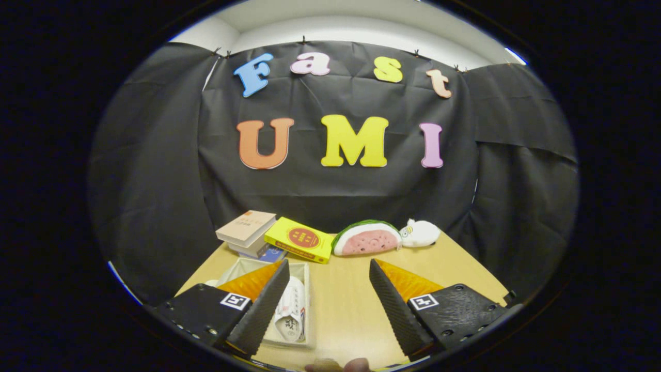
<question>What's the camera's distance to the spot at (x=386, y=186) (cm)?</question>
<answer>87.2</answer>
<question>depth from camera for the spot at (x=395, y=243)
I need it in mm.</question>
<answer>631</answer>
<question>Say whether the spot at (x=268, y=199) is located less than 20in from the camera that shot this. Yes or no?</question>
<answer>No</answer>
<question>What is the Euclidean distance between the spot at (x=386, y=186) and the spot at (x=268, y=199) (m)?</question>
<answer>0.648</answer>
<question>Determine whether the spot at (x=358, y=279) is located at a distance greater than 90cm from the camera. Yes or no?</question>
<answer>No</answer>
